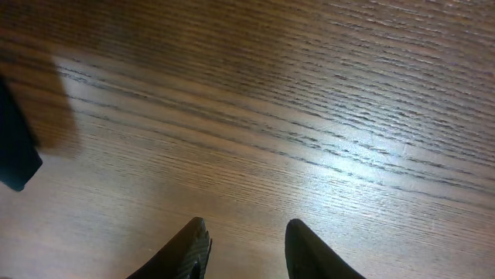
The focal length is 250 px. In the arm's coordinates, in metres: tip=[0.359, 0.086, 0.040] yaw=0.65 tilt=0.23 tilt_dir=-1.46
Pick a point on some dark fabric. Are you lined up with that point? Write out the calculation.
Dark fabric: pixel (21, 162)
Where the gripper would land: (256, 151)
Error right in the picture ≈ -0.134 m
Error up in the picture ≈ -0.010 m
Picture right, in the arm's axes = (cos(yaw), sin(yaw)) = (cos(0.65), sin(0.65)) = (0.796, 0.605)
Picture up, in the arm's axes = (-sin(yaw), cos(yaw)) = (-0.605, 0.796)
Move = error right × picture right + error up × picture up = -0.134 × (0.796, 0.605) + (-0.010) × (-0.605, 0.796) = (-0.101, -0.089) m
Goal = tip + move = (0.359, 0.086) + (-0.101, -0.089) = (0.258, -0.003) m
Length of the move = √((-0.101)² + (-0.089)²) = 0.135 m
Lined up (within 0.02 m)? 0.135 ≥ 0.02, so no
